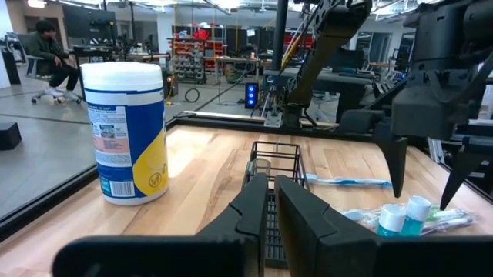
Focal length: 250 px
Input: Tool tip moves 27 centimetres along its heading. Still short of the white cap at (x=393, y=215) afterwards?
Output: no
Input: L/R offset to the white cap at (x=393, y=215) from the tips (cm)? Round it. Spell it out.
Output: fifteen centimetres to the right
